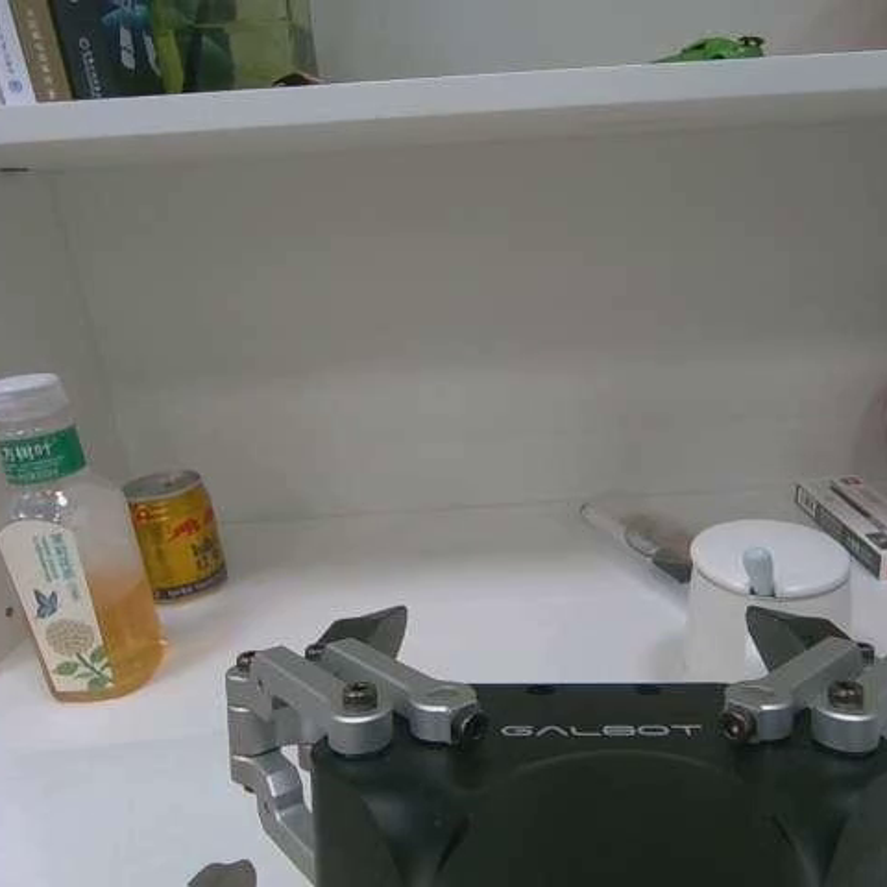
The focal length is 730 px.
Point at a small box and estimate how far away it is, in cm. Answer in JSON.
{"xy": [873, 529], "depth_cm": 57.1}
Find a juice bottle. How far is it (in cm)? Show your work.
Position in the image: (56, 557)
Edges: (20, 376), (111, 698)
Span in pixels = √((111 - 20)² + (698 - 376)²) = 335 px
Real span ≈ 20.6 cm
Depth = focal length · real span / span in pixels = 730 · 20.6 / 335 = 44.9 cm
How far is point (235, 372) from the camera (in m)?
0.66
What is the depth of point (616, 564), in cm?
59.3
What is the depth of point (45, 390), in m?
0.42
